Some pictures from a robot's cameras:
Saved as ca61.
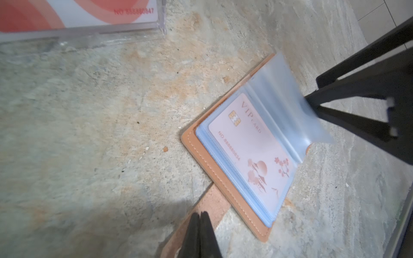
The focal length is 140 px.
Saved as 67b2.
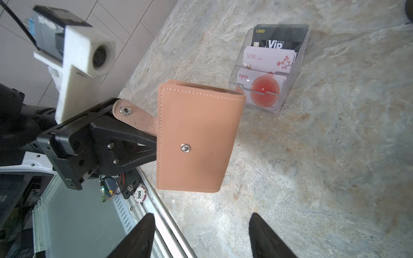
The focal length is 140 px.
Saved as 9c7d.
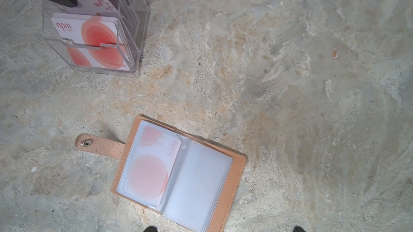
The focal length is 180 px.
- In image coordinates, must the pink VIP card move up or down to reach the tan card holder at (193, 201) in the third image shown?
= down
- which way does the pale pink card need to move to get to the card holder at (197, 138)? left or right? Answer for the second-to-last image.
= left
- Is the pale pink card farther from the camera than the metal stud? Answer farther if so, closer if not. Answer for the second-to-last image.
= farther
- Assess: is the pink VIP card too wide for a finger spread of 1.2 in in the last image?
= yes
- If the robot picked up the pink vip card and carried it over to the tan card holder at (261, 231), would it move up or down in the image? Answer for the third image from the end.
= down
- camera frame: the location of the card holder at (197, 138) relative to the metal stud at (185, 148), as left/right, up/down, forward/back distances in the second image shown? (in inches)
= right by 0.4, then up by 0.3, then back by 0.1
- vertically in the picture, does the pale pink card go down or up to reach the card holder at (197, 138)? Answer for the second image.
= down
